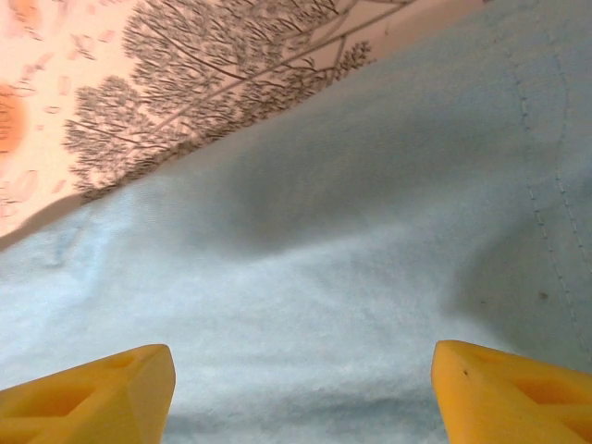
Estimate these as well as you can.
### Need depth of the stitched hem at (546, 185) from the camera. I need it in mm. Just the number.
93

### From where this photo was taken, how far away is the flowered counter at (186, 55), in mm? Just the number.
124

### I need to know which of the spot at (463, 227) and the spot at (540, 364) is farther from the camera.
spot at (463, 227)

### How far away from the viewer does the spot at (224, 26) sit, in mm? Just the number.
117

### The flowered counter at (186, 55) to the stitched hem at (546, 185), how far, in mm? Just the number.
118

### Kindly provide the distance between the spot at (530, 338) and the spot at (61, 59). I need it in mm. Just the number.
192

